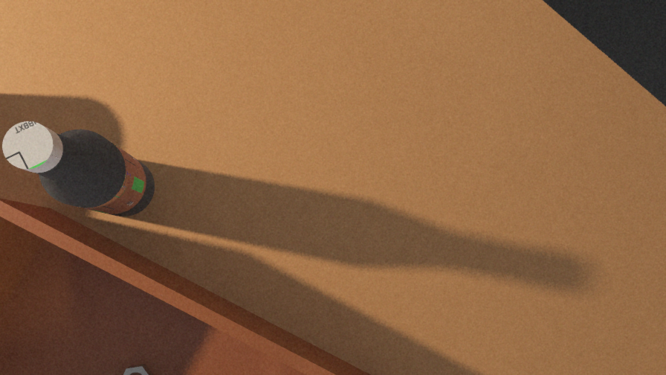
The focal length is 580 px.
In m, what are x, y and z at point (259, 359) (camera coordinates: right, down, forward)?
(-0.073, 0.171, 0.579)

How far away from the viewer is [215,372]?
0.573 m

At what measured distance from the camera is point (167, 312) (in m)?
0.575

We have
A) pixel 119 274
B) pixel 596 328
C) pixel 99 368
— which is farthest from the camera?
pixel 596 328

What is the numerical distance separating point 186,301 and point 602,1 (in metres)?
1.500

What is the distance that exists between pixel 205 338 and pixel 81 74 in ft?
0.974

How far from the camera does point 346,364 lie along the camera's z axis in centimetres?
56.5

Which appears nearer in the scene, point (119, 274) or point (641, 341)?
point (119, 274)

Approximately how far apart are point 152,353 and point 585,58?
560 mm

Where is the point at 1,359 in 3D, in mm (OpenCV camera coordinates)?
(-318, 165, 556)

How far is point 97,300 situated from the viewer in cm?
57.0

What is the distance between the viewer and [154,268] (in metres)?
0.535

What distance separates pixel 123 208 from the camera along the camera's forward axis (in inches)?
20.77

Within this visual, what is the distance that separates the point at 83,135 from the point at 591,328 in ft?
1.745

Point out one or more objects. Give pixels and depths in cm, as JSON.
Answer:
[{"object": "bottle", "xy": [81, 168], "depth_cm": 41.4}]

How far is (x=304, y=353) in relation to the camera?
0.495m

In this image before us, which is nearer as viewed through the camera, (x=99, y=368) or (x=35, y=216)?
(x=35, y=216)

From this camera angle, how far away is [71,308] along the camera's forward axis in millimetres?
567
